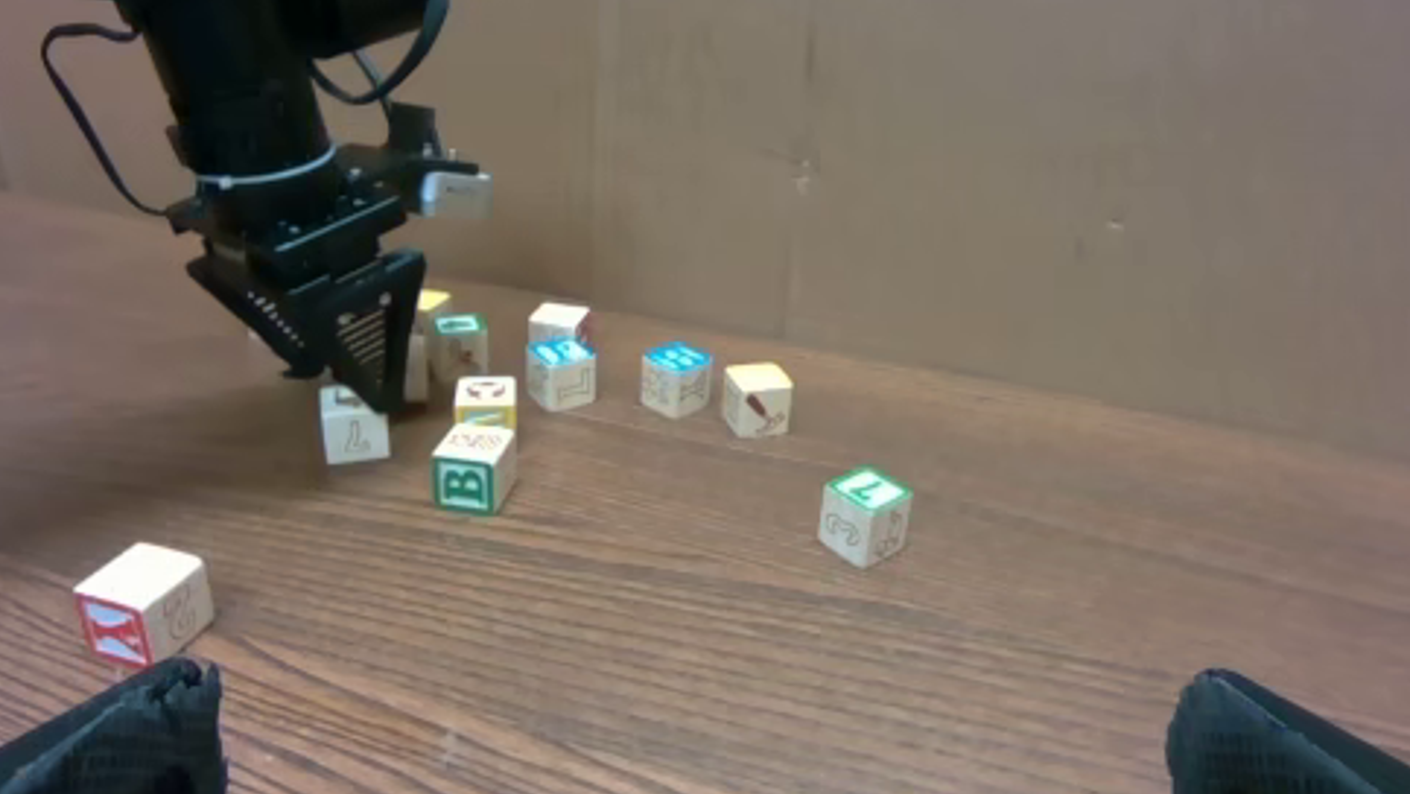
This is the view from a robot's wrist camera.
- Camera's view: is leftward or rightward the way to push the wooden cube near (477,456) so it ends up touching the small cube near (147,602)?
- leftward
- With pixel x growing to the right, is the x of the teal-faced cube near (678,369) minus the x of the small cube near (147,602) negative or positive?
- positive
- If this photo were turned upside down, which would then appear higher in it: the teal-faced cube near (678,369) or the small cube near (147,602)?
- the small cube
